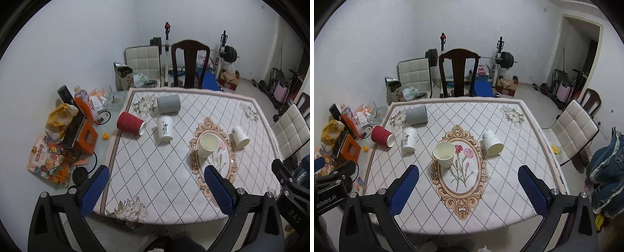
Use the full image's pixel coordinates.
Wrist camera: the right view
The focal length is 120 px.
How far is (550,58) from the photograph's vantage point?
1993 millimetres

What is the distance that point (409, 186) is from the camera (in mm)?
94

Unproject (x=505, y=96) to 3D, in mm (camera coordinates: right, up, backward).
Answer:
(713, 657, -2133)

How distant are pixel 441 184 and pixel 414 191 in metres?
0.107

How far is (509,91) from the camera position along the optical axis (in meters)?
2.132

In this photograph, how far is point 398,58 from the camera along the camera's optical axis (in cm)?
109.7

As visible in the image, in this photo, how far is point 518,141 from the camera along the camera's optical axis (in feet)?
1.769

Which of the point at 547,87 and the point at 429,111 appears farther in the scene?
the point at 547,87

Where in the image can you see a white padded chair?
(572,132)

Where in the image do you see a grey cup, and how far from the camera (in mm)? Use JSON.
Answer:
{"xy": [416, 116], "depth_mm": 523}

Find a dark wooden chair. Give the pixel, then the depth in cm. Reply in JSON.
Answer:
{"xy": [458, 73], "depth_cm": 118.1}

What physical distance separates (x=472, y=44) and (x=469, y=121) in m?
1.952

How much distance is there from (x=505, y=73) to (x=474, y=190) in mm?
2126

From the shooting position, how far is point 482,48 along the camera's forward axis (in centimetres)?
185.8

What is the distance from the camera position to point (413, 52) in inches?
59.17

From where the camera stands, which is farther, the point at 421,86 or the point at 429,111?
the point at 421,86

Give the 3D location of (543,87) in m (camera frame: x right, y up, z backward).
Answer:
(1.895, 1.114, -2.428)

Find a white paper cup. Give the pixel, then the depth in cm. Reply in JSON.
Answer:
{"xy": [445, 154], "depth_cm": 39.4}

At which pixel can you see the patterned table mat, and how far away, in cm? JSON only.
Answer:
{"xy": [504, 174], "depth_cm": 42.8}

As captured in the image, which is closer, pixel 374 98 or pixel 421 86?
pixel 374 98

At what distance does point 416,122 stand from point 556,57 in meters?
3.272

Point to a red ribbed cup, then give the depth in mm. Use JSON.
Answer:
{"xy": [382, 136], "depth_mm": 429}

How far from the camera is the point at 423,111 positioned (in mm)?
526
